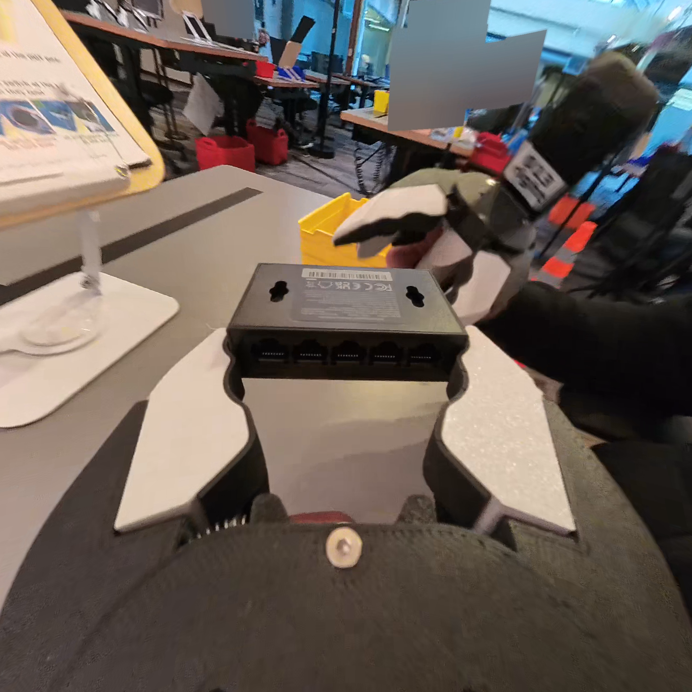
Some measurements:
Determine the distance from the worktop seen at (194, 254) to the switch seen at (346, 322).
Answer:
That's roughly 20.6 in.
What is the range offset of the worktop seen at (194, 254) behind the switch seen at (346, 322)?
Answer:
Something like 16.5 in.
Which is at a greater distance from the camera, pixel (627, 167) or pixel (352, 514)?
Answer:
Pixel (627, 167), it's more distant.
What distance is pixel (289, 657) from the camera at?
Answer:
Somewhere near 1.5 in.
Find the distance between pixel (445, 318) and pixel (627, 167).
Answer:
My estimate is 181.7 in.
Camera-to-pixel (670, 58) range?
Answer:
Roughly 146.8 in.
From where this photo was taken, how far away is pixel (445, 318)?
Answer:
It's 4.3 in away.
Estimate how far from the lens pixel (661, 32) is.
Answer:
I'd say 156.8 in.
